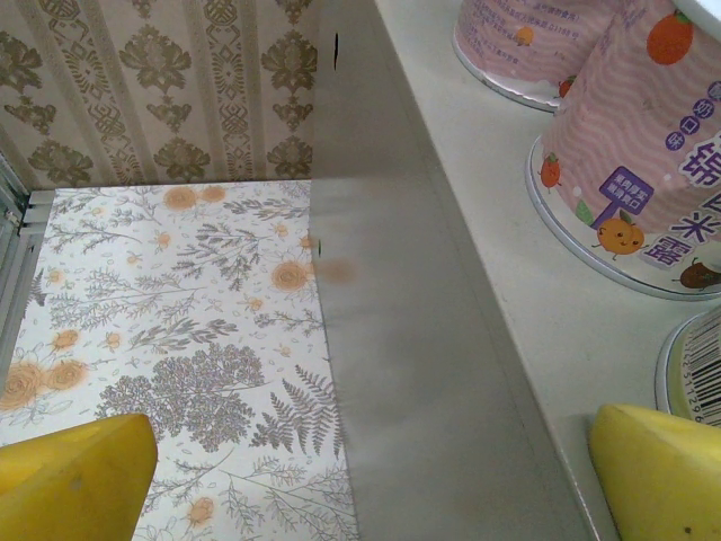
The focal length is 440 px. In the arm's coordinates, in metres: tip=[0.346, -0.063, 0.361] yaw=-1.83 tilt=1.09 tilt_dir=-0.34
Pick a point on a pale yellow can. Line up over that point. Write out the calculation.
Pale yellow can: pixel (674, 383)
Where the gripper would land: below the image
Error right in the image: about 0.072 m
Error up in the image: about 0.011 m
Image right, in the arm's axes = (cos(yaw), sin(yaw)) = (cos(-1.83), sin(-1.83)) = (-0.256, -0.967)
Image up, in the arm's axes = (-sin(yaw), cos(yaw)) = (0.967, -0.256)
Move = error right * image right + error up * image up = 0.072 * (-0.256, -0.967) + 0.011 * (0.967, -0.256) = (-0.008, -0.072) m
Goal = tip + move = (0.346, -0.063) + (-0.008, -0.072) = (0.338, -0.135) m
Length of the move = sqrt((-0.008)^2 + (-0.072)^2) = 0.072 m
Lined up to begin with (within 0.02 m)? 0.072 >= 0.02, so no
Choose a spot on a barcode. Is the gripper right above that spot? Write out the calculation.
Barcode: pixel (701, 363)
Where the gripper would land: below the image
Error right in the image: about 0.074 m
Error up in the image: about 0.013 m
Image right, in the arm's axes = (cos(yaw), sin(yaw)) = (cos(-1.83), sin(-1.83)) = (-0.256, -0.967)
Image up, in the arm's axes = (-sin(yaw), cos(yaw)) = (0.967, -0.256)
Move = error right * image right + error up * image up = 0.074 * (-0.256, -0.967) + 0.013 * (0.967, -0.256) = (-0.006, -0.075) m
Goal = tip + move = (0.346, -0.063) + (-0.006, -0.075) = (0.340, -0.138) m
Length of the move = sqrt((-0.006)^2 + (-0.075)^2) = 0.075 m
Lined up (within 0.02 m)? 0.075 >= 0.02, so no
